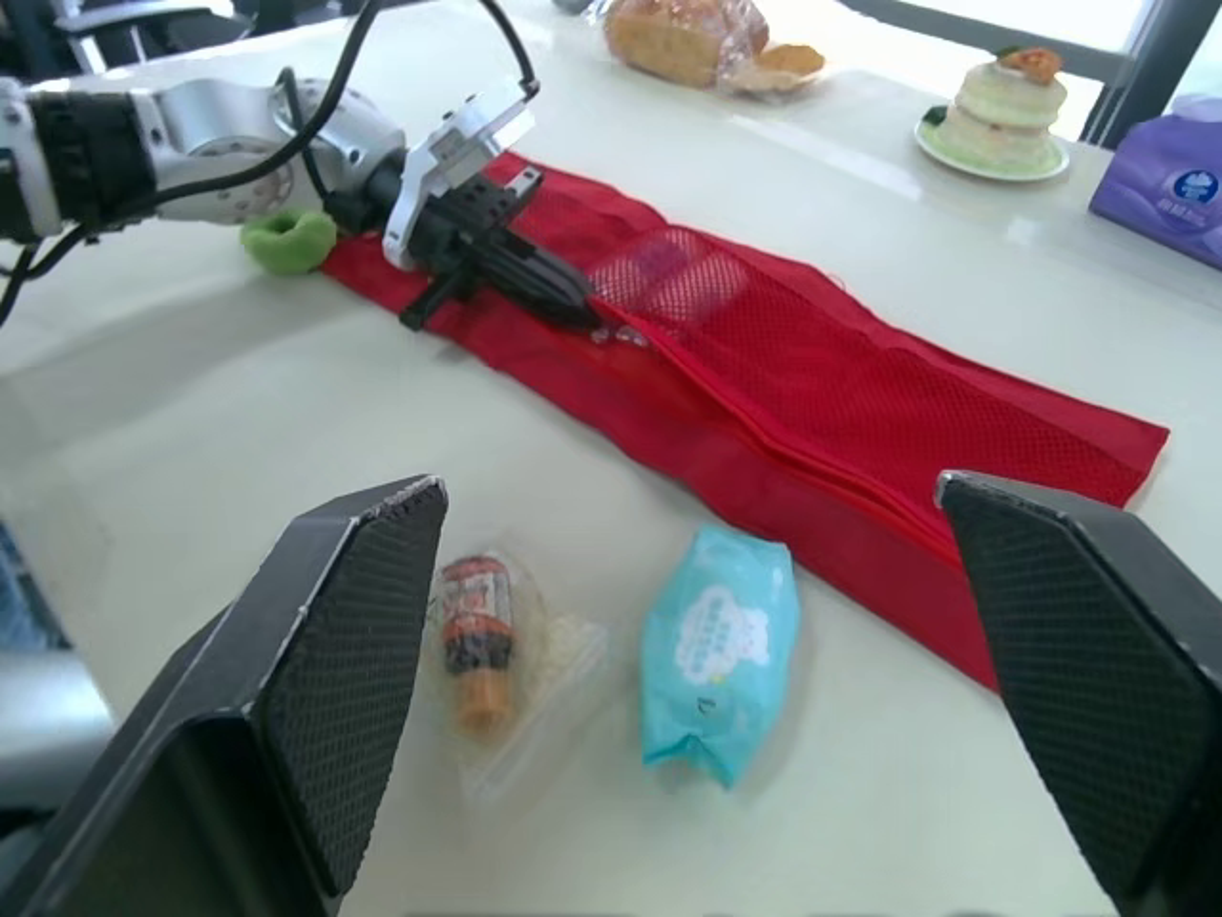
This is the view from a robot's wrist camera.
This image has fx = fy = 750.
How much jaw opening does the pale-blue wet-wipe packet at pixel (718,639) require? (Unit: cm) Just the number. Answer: 5.1
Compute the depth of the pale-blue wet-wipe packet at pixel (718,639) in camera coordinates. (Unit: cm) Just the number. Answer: 26.1
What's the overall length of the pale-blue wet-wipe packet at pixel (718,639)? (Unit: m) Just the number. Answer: 0.088
